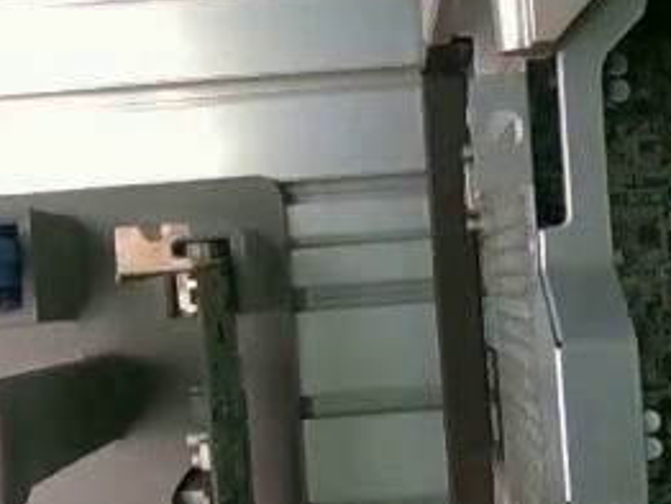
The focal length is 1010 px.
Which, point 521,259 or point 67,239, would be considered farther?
point 67,239

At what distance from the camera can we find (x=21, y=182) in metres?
0.38

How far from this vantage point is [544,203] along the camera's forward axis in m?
0.22

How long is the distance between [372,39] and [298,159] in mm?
52

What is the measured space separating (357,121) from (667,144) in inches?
4.40

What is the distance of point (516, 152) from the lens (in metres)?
0.22

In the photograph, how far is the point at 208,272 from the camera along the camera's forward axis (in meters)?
0.30

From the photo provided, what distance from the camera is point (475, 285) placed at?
1.146ft

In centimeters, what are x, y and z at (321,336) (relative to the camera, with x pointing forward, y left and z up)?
(37.3, 0.5, -3.1)

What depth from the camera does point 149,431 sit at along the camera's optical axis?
0.37m

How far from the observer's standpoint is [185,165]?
1.233 ft

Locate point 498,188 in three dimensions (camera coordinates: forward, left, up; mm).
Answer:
(277, -45, 18)

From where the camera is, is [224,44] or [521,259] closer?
[521,259]

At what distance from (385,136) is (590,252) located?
0.17 meters

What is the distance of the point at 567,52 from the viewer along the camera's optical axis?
21.8 centimetres

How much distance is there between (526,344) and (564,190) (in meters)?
0.04

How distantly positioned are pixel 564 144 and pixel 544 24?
0.03m

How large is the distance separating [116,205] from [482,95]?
142mm

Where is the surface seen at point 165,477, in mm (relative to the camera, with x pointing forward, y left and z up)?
(365, 61, -81)

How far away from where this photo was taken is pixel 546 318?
21.0cm
